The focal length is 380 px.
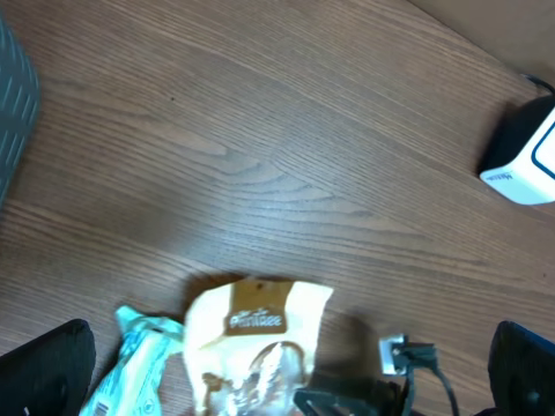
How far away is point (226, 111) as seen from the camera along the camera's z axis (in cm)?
39.8

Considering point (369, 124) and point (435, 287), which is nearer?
point (369, 124)

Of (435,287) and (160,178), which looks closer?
(160,178)

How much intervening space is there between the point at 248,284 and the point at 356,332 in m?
0.151

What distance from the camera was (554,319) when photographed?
0.535m

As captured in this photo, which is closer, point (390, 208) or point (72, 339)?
point (72, 339)

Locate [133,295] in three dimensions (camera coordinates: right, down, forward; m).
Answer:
(-0.144, 0.088, 0.379)

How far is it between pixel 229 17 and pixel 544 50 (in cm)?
37.3

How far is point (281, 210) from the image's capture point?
418 millimetres

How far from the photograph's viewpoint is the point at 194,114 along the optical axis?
38.9cm

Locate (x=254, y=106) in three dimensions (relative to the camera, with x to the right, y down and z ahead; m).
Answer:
(-0.024, -0.109, 0.405)

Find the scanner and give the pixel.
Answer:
(550, 143)

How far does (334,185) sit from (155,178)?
7.72 inches

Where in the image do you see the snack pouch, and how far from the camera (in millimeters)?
[256, 324], 390 millimeters

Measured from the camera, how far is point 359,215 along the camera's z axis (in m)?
0.444

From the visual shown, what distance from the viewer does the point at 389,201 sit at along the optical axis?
45.4cm

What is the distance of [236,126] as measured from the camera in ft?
1.316

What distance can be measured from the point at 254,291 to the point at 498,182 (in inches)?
13.30

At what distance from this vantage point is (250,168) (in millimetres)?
407
